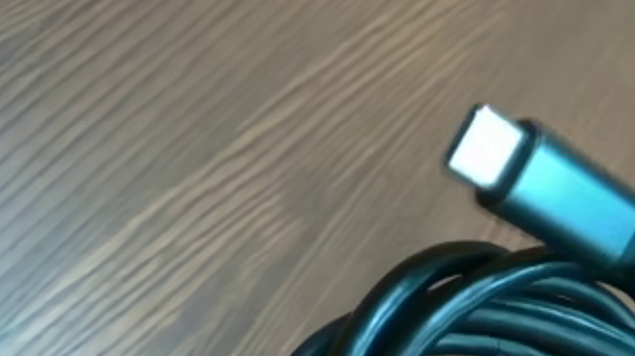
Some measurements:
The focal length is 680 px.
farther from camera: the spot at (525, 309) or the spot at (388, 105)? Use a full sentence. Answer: When the spot at (525, 309) and the spot at (388, 105) are compared by camera distance, the farther is the spot at (388, 105).
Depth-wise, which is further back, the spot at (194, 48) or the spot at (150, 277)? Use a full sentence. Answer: Looking at the spot at (194, 48) and the spot at (150, 277), the one further back is the spot at (194, 48).
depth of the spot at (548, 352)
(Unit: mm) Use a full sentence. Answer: Measured from the camera, the spot at (548, 352) is 100 millimeters away.
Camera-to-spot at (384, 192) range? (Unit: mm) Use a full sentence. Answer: The depth of the spot at (384, 192) is 456 millimeters.
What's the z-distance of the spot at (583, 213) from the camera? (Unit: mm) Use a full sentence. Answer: The spot at (583, 213) appears at a camera distance of 110 millimeters.
